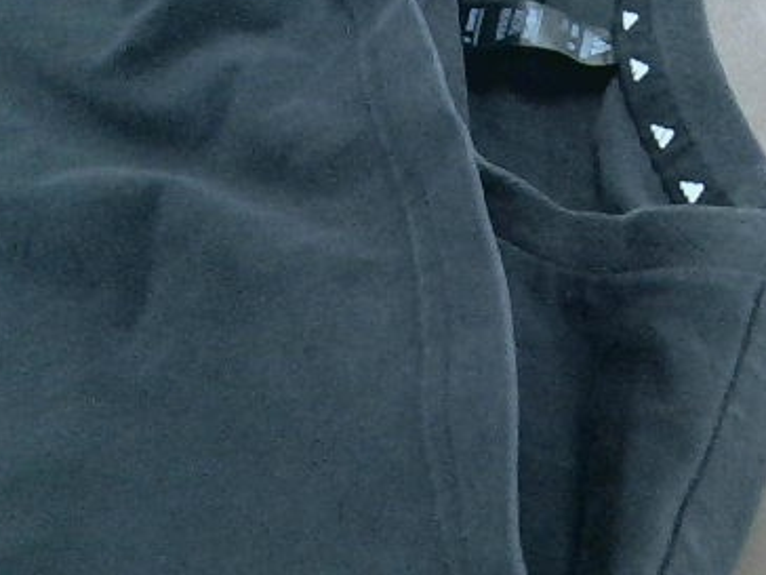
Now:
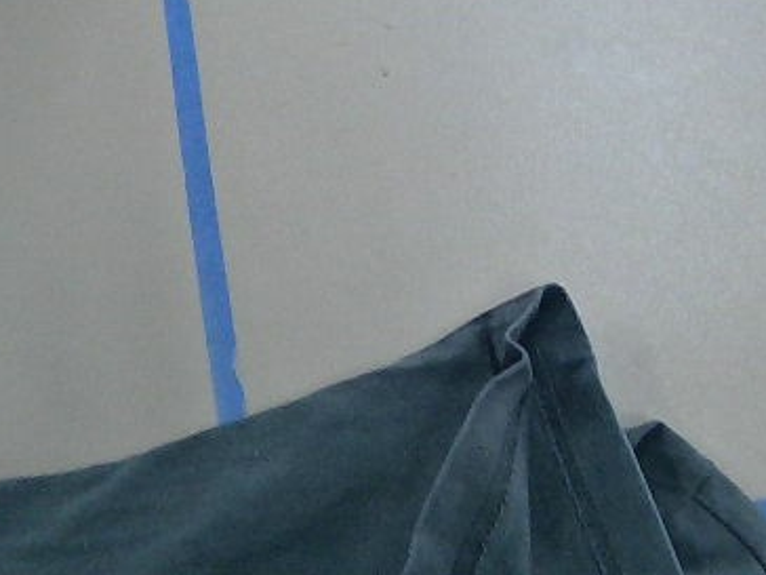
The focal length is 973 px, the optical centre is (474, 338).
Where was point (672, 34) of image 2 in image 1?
out of view
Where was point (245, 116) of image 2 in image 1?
out of view
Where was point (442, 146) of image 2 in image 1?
out of view
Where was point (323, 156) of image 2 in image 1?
out of view
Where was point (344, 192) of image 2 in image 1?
out of view
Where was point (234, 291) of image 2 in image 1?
out of view
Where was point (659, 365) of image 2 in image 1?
out of view
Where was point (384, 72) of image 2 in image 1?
out of view
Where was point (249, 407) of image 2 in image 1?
out of view
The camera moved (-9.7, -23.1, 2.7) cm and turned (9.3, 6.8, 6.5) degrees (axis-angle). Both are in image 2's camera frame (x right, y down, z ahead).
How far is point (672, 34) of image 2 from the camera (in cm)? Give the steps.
Match in image 1: out of view, so can't triangulate
Depth by eye: about 36.3 cm
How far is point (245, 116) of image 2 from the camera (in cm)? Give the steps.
Match in image 1: out of view, so can't triangulate
Depth by eye: about 35.6 cm
